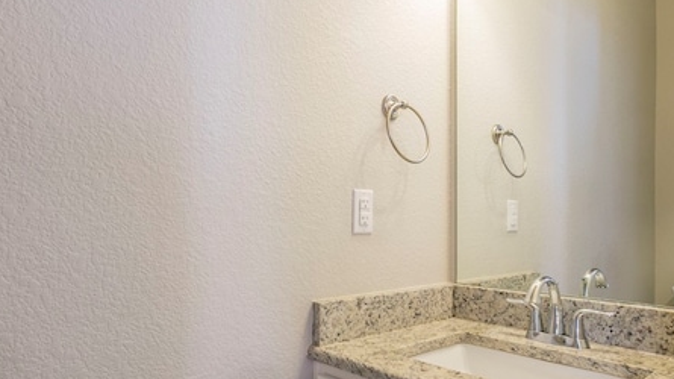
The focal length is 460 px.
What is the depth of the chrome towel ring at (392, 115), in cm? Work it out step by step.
Endpoints: (394, 95), (413, 164)
Actual size ≈ 19.5 cm
Apparent size = √((413 − 394)² + (164 − 95)²) = 72 px
Depth = focal length × actual size ÷ apparent size = 460 × 19.5 ÷ 72 = 124.6 cm
